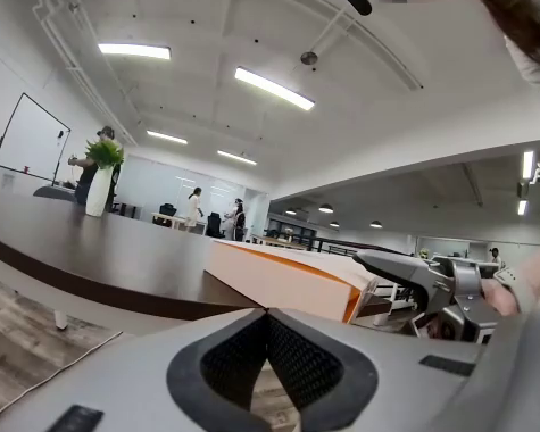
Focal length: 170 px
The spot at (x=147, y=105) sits 4.0 meters from the camera.
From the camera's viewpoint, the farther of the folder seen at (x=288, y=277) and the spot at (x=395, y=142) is the spot at (x=395, y=142).
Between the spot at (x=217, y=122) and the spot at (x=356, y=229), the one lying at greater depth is the spot at (x=356, y=229).
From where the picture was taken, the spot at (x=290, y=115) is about 3.8 meters away.
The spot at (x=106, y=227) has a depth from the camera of 0.4 meters.
